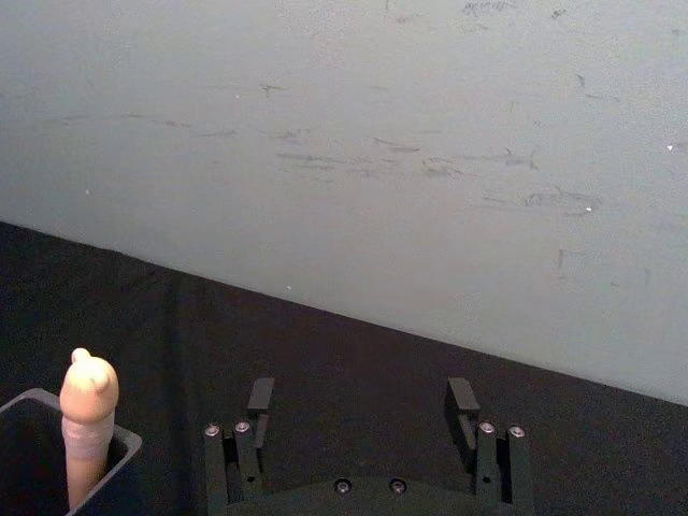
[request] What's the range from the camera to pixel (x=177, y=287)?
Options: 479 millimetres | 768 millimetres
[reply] 479 millimetres
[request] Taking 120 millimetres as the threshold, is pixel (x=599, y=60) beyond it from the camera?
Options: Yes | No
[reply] Yes
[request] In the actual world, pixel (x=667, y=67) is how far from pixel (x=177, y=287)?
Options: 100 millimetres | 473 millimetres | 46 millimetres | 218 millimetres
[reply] 473 millimetres
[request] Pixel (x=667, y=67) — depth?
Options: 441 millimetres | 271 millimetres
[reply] 271 millimetres
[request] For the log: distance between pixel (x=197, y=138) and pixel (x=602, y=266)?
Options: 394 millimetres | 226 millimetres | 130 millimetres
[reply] 394 millimetres
